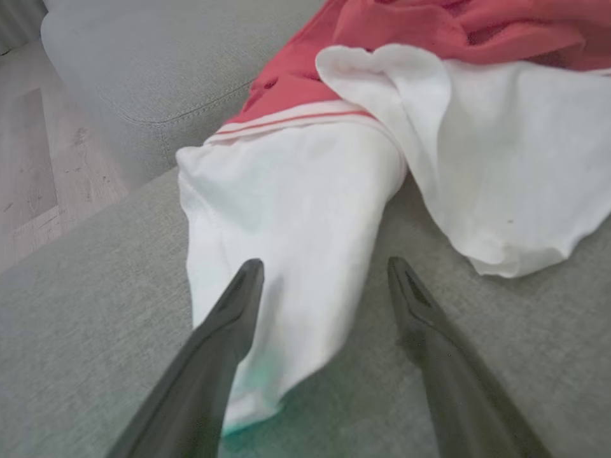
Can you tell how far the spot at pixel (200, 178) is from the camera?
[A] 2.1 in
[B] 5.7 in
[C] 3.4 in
[B]
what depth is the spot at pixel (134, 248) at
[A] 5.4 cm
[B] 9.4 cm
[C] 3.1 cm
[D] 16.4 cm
[D]
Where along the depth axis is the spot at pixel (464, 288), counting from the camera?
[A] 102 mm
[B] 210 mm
[A]
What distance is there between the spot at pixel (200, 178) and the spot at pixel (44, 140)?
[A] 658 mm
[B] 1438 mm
[B]
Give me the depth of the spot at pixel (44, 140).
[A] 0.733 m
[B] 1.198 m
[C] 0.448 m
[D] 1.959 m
[B]
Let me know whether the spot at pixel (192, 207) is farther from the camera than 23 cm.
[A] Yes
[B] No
[B]
